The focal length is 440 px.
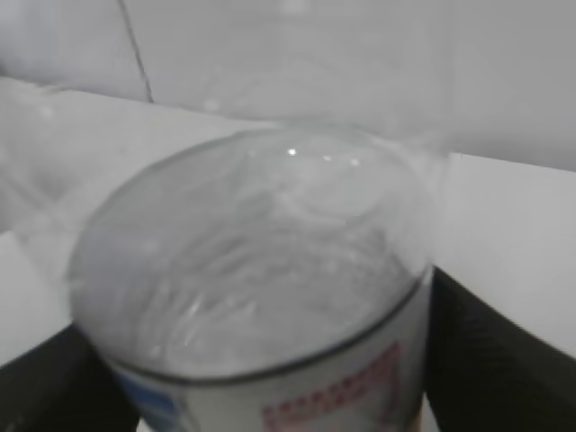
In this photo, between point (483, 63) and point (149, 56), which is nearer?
point (483, 63)

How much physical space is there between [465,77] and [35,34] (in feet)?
1.54

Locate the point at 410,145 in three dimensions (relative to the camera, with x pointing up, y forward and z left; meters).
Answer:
(0.040, 0.328, -0.089)

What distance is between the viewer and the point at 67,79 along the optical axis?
0.53 meters

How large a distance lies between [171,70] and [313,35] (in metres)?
0.16

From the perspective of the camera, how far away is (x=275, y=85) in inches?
14.59

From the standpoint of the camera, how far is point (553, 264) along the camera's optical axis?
0.22 metres

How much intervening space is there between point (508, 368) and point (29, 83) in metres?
0.64

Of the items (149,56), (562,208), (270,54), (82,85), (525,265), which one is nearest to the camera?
(525,265)

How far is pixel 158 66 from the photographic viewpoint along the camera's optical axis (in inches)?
16.86

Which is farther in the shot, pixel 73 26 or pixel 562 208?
pixel 73 26

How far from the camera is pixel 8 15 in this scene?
51.0 centimetres

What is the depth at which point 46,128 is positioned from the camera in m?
0.44

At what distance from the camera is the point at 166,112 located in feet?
1.43

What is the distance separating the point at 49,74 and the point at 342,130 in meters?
0.39

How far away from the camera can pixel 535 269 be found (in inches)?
8.57

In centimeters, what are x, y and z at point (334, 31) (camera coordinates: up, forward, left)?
(12.0, 31.6, -3.1)

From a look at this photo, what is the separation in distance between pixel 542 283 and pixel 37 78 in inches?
23.24

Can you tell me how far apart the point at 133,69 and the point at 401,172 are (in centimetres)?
30.1

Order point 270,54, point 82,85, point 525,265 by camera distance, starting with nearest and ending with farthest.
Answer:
point 525,265 < point 270,54 < point 82,85

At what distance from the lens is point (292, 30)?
1.087 feet

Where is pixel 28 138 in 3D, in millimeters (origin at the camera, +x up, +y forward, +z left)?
(59, 429, 252)

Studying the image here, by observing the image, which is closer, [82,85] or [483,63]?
[483,63]
